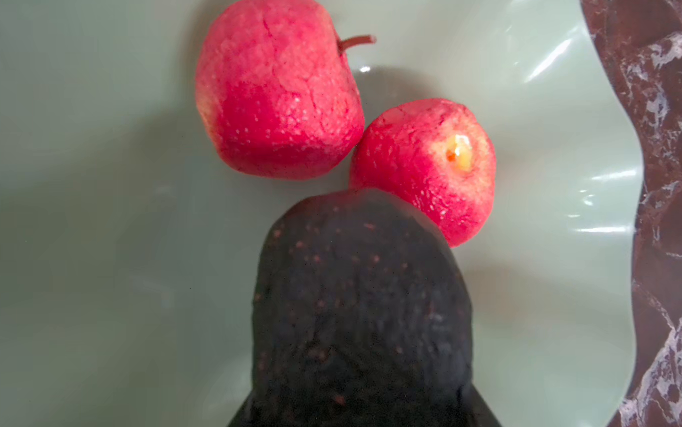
- Could you tell me how far apart point (x=375, y=413) and point (x=170, y=335) really are? Use centimetres. Round it. Format: JSON
- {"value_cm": 9}
- Which is farther out, point (x=373, y=217) or point (x=170, y=335)? Format: JSON
- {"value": "point (x=170, y=335)"}
- Distance of point (x=204, y=277) from the lens? Use centimetres. Round it. Format: JSON
- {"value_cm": 13}
- How far away from the viewer does point (x=392, y=265) sit? Use centimetres. Round it. Format: JSON
- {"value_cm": 7}
- Is point (x=375, y=413) more distant from the camera than 10 cm? Format: JSON
- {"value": false}
- What is the true 3D distance from point (x=369, y=131) to point (x=392, y=265)? Use centimetres. Round it. Format: JSON
- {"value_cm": 6}
- How far is point (x=369, y=131) from where the picture was taken? Use centimetres. Round it. Format: JSON
- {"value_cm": 12}
